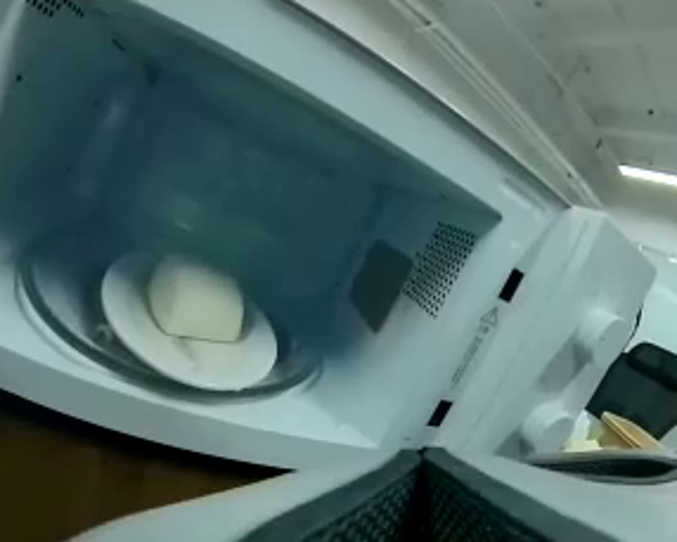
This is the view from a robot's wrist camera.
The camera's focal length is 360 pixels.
Of the dish at pixel (226, 365) and point (316, 311), the camera is farther from point (316, 311).
The camera is separated from point (209, 453) by two hundred four millimetres.
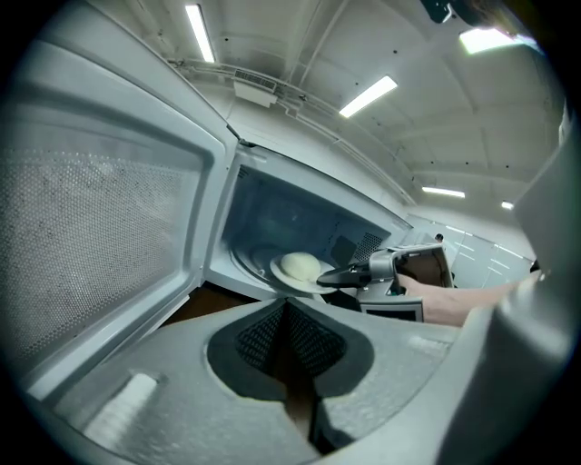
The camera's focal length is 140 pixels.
Of point (241, 113) and point (370, 244), the camera is farther from point (241, 113).
The camera is separated from point (258, 209) by four hundred fifty-seven millimetres.
